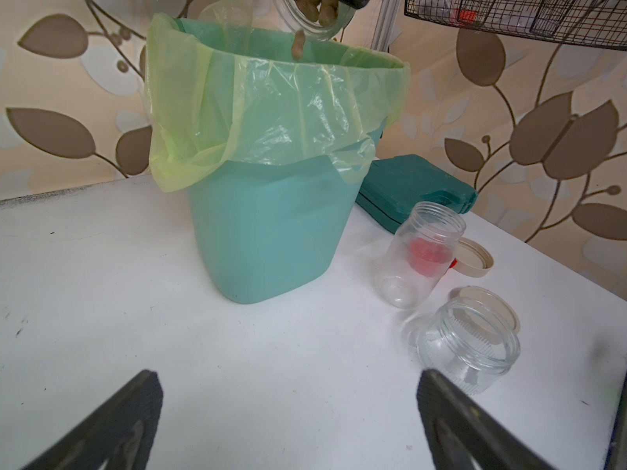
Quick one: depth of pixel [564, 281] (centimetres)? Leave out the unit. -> 50.8
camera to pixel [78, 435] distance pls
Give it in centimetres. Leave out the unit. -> 5.9
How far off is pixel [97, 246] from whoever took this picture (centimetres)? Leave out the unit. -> 35.1
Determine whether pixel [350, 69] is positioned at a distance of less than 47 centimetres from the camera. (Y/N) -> Y.
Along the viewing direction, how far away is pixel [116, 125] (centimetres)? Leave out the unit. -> 45.5
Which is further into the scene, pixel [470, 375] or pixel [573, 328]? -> pixel [573, 328]
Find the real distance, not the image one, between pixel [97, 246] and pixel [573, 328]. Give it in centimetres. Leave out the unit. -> 70.6
